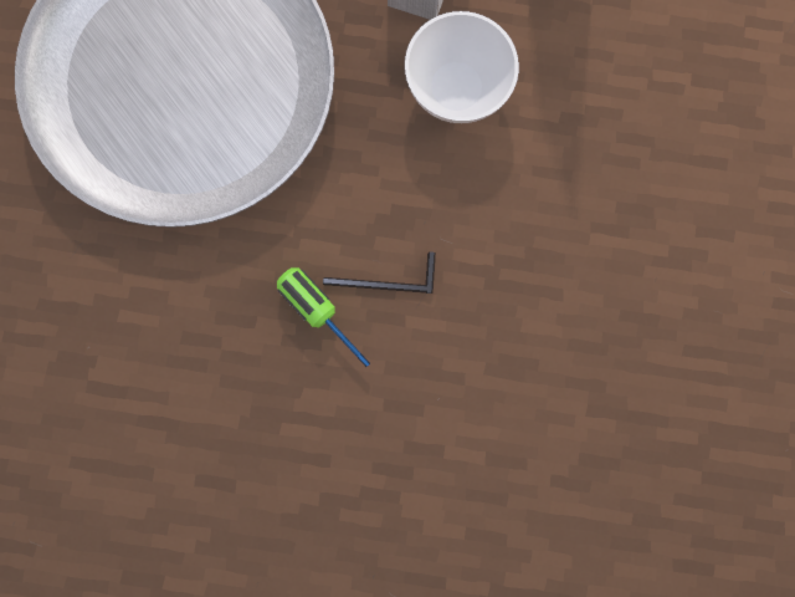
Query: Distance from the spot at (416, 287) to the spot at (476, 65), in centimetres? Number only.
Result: 18
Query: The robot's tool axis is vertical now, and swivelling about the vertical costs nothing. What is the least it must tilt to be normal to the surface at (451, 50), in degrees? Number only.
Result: 50
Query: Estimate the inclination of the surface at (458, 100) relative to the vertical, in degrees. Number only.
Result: 90
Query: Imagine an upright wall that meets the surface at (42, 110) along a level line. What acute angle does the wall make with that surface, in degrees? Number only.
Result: 61
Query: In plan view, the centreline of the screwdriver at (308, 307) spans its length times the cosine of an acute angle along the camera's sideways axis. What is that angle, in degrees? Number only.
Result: 47
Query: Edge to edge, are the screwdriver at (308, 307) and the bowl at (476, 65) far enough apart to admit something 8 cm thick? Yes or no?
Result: yes
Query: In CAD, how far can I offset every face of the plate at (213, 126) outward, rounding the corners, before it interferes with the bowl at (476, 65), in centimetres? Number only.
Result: 5
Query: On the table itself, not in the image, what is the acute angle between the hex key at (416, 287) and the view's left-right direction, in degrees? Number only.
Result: 4
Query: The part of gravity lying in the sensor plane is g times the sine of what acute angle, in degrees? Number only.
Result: 6
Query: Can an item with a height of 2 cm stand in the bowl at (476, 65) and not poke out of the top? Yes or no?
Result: yes
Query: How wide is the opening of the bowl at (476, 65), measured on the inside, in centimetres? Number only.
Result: 8
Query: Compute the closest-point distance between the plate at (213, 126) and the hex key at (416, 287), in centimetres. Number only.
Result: 7
